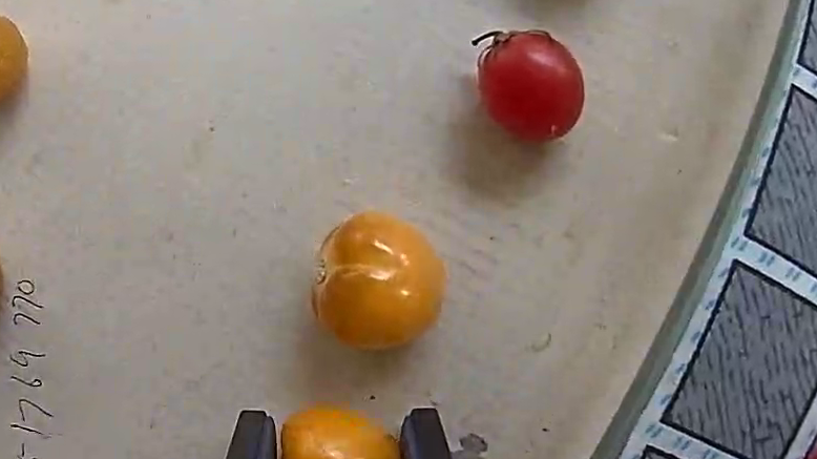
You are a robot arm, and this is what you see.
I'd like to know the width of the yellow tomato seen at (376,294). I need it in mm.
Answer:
22mm
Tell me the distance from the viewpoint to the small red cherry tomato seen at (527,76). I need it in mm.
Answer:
106mm
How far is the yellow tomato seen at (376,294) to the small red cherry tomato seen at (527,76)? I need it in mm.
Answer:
46mm
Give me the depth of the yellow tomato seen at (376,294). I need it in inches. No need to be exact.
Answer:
4in
